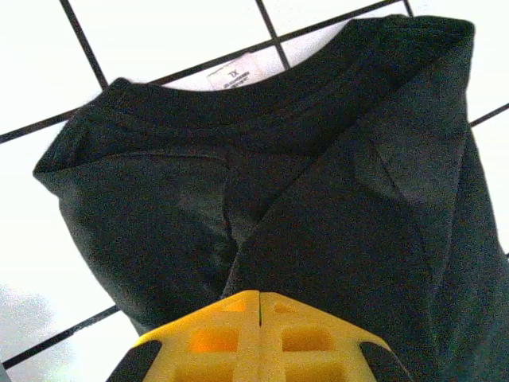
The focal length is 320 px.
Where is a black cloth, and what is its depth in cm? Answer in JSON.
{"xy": [322, 185], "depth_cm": 17.4}
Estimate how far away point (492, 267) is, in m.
0.203
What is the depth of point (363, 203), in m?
0.175
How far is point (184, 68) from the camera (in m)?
0.173
